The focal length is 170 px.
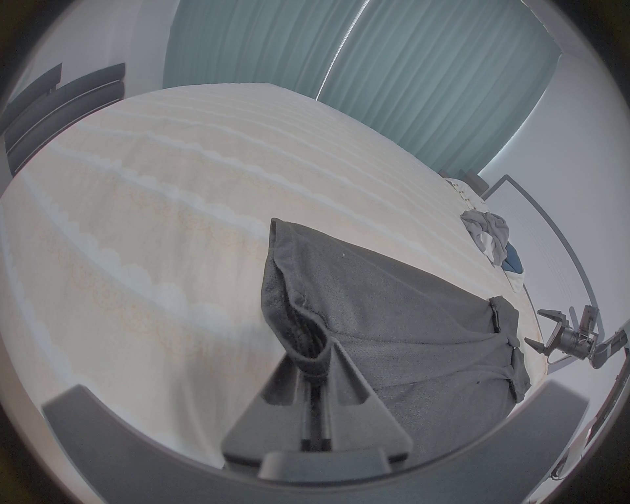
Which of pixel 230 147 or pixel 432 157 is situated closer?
pixel 230 147

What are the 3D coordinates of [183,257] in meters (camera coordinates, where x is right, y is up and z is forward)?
(-0.086, -0.004, 0.096)

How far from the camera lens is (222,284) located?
3.86 inches

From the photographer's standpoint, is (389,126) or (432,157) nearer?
(389,126)

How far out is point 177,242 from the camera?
0.324ft

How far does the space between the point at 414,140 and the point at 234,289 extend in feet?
5.763

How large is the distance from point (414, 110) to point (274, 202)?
5.355 ft

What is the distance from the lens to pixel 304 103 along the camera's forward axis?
0.616m

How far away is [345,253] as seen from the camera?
0.515 ft

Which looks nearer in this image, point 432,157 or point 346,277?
point 346,277

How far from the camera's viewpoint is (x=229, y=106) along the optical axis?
283 mm

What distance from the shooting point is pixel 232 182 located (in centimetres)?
15.1

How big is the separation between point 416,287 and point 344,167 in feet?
0.724

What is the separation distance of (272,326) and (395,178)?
16.53 inches

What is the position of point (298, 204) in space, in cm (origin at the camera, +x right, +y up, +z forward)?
(-1.5, 4.9, 16.9)

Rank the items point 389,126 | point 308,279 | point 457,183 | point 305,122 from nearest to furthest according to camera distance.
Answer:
point 308,279 → point 305,122 → point 457,183 → point 389,126

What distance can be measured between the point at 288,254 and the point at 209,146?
0.177m

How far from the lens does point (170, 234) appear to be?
0.325 feet

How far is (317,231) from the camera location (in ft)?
0.516

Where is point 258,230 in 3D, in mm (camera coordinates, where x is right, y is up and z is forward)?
(-45, 18, 132)

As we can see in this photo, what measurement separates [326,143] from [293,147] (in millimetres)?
116

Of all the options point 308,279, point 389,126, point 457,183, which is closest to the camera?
point 308,279

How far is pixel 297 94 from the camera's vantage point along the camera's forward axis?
781 millimetres
